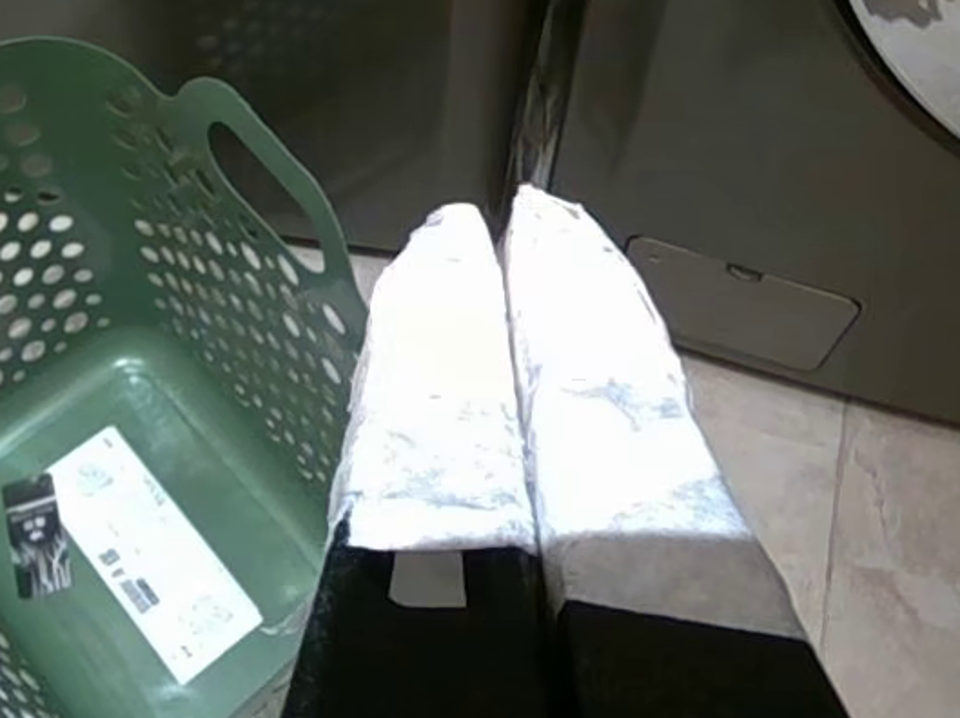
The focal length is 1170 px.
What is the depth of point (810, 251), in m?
0.765
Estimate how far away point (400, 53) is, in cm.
76.0
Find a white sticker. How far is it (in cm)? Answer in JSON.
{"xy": [184, 601], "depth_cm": 83.4}
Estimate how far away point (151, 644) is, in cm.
81.8
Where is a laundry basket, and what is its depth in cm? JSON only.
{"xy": [13, 338], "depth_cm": 85.2}
